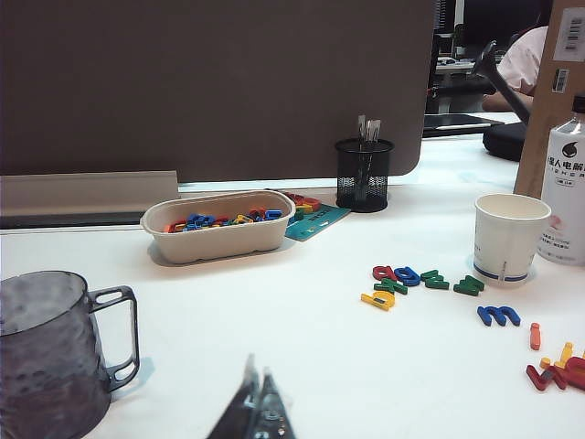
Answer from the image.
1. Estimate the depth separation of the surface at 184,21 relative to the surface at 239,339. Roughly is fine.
25 centimetres
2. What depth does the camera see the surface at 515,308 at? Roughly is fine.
41 centimetres
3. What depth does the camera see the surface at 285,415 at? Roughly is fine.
30 centimetres
